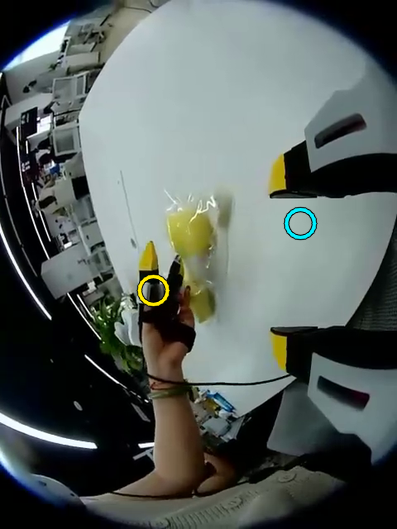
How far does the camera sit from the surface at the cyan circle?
16.2 cm
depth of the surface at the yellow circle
27.6 cm
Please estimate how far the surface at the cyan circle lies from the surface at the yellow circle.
23.1 cm
